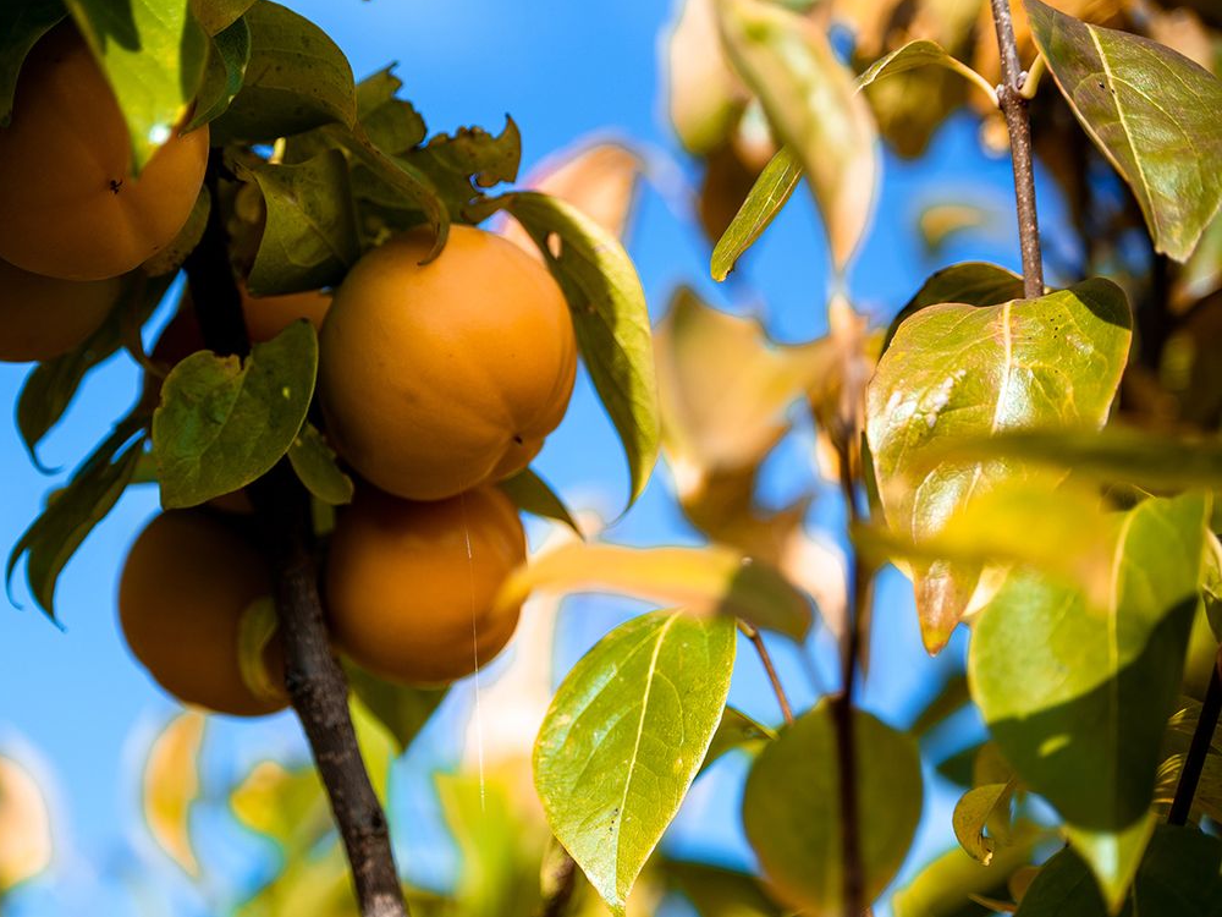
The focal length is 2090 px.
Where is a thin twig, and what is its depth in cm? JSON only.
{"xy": [770, 673], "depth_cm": 57.0}
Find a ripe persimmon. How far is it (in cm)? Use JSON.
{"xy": [445, 363], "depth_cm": 56.9}
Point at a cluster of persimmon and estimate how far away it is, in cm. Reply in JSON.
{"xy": [384, 384], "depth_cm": 56.7}
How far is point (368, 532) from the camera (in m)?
0.60
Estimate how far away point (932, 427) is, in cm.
49.0
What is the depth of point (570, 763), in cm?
52.3
